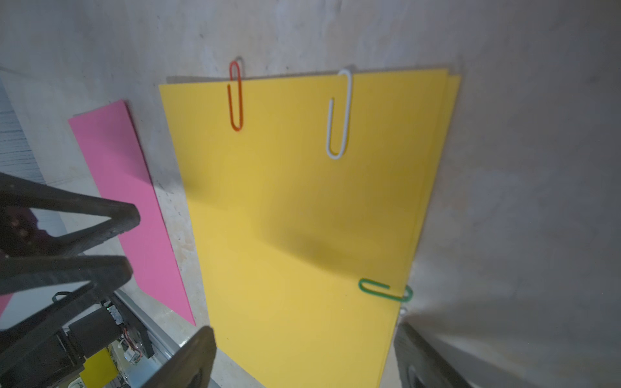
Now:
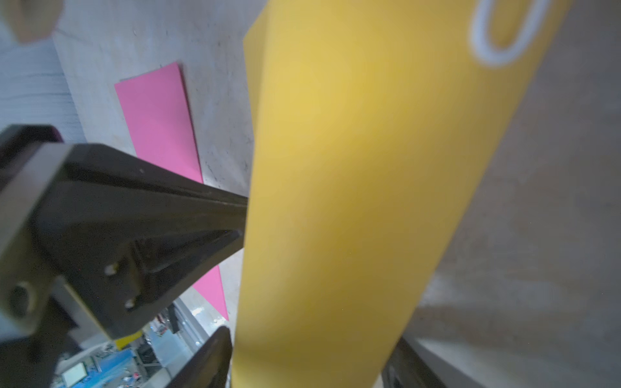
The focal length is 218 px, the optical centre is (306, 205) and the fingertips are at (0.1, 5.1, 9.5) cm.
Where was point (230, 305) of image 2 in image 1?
[195, 308]
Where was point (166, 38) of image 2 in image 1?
[112, 80]
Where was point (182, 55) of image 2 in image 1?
[126, 93]
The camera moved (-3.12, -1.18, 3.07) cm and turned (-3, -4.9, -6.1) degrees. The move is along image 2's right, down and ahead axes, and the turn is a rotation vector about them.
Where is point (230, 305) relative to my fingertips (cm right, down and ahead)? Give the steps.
Match in image 1: (195, 308)
Lens distortion: small
With the camera's turn undone = (195, 308) rotated by (3, 4.9, 6.1) degrees = (211, 280)
Parallax in y = 280 − 305 = -25 px
Pixels from centre = 280 − 205 = 75 px
Depth = (focal length × move down − pixels from centre × move ahead) / parallax = (218 × (-1.18) − 75 × 3.07) / (-25) = (-257.24 − 230.25) / (-25) = -487.49 / (-25) = 19.5 cm
Right of the camera ≈ -6.8 cm
Down from the camera ≈ 8.2 cm
From the fingertips = (right, down, depth) − fingertips = (-6.8, 8.2, 19.5) − (0.1, 5.1, 9.5) = (-6.9, 3.1, 10.0) cm
Is that point where the fingertips would close? no
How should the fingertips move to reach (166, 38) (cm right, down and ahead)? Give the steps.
Match in image 1: (112, 80)
Lens distortion: small, but non-square pixels can throw off triangulation
Estimated depth ≈ 13.8 cm
Right of the camera ≈ -8.9 cm
Down from the camera ≈ -9.9 cm
From the fingertips = (right, down, depth) − fingertips = (-8.9, -9.9, 13.8) − (0.1, 5.1, 9.5) = (-9.0, -15.0, 4.3) cm
Is that point where the fingertips would close? no
